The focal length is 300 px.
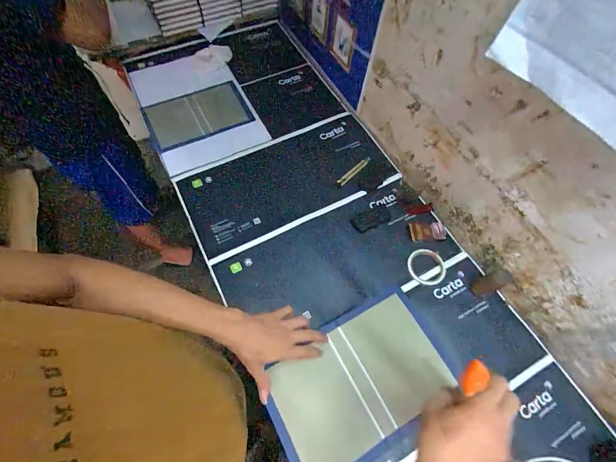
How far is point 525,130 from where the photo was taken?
0.570m

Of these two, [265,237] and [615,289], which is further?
[265,237]

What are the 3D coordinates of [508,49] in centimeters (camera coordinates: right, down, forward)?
(30.0, -27.2, 44.7)

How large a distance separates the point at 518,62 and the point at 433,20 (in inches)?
10.92

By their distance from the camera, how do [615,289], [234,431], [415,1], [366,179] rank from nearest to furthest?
1. [234,431]
2. [615,289]
3. [415,1]
4. [366,179]

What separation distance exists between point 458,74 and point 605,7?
310mm

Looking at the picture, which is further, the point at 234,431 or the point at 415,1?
the point at 415,1

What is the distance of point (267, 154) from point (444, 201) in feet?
1.795

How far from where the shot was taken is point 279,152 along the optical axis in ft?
3.164

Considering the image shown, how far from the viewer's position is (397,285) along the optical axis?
76.5 cm

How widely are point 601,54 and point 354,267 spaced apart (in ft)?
1.911

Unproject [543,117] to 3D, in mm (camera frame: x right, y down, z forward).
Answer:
(419, -202, 531)

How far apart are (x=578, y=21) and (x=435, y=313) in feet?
1.952

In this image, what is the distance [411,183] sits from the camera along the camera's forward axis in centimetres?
89.3

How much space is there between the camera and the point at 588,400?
0.662 meters

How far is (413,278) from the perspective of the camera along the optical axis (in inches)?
30.44

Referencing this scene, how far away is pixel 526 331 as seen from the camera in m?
0.743

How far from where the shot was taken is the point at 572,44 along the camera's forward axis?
1.305 feet

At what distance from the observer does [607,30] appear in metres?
0.369

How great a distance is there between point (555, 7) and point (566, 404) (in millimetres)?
765

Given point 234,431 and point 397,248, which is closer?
point 234,431

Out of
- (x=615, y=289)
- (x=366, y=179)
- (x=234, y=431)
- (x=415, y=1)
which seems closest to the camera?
(x=234, y=431)

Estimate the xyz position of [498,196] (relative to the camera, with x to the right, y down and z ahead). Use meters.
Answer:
(0.428, -0.077, 0.671)
